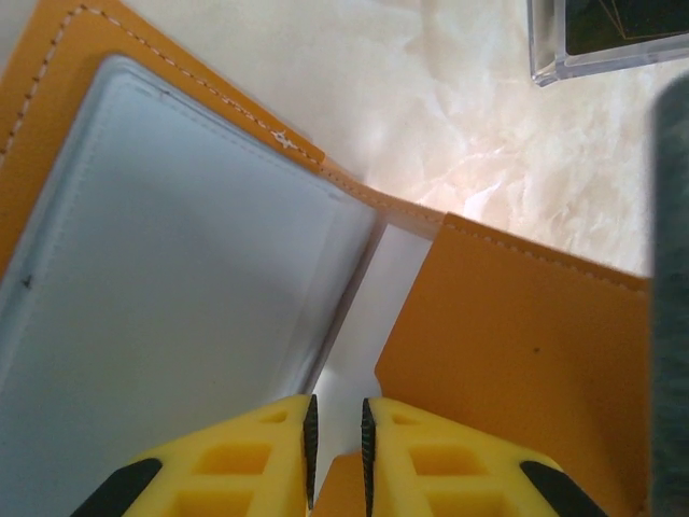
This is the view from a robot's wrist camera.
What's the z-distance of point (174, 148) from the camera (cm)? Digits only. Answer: 8
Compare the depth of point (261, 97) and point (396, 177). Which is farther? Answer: point (396, 177)
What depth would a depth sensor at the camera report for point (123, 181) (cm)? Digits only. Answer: 8
